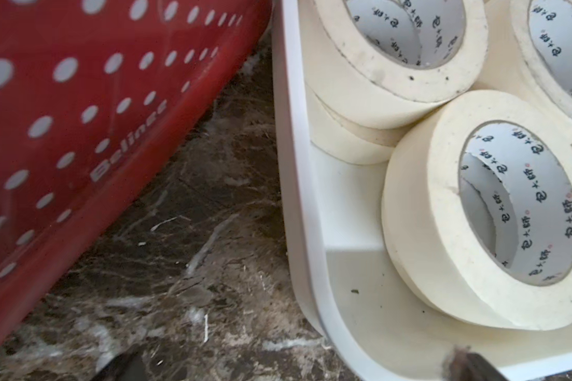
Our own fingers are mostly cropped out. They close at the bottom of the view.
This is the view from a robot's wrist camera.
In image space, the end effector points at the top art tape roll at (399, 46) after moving up.
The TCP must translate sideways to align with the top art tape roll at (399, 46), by 7cm to the right.
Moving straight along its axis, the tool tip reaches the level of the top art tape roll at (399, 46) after 17cm.
